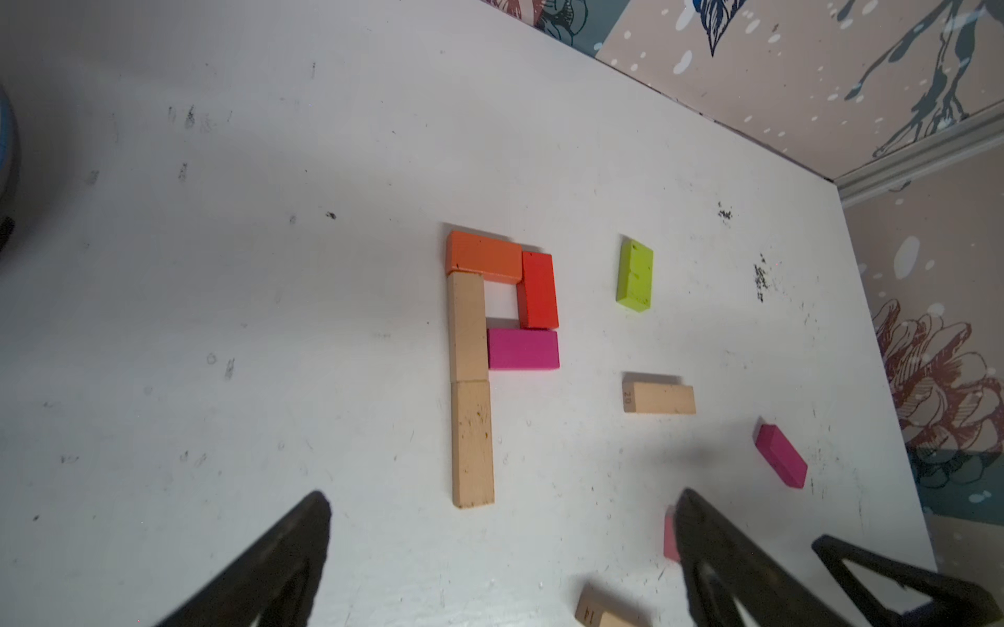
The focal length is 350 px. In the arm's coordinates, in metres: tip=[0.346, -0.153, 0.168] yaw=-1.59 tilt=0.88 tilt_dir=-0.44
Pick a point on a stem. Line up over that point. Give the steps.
Stem: pixel (468, 348)
Spot straight below the gripper: (394, 461)
Error right in the picture ≈ 0.043 m
Error up in the picture ≈ 0.070 m
Picture right, in the arm's axes = (cos(yaw), sin(yaw)) = (cos(-1.59), sin(-1.59)) = (-0.019, -1.000)
Picture up, in the arm's axes = (-sin(yaw), cos(yaw)) = (1.000, -0.019)
Move = error right × picture right + error up × picture up = 0.043 × (-0.019, -1.000) + 0.070 × (1.000, -0.019) = (0.069, -0.044) m
New position = tip + move = (0.346, -0.153) + (0.069, -0.044) = (0.415, -0.197) m
Distance to move = √(0.069² + (-0.044)²) = 0.082 m
Lined up to begin with (within 0.02 m)? 0.082 ≥ 0.02, so no
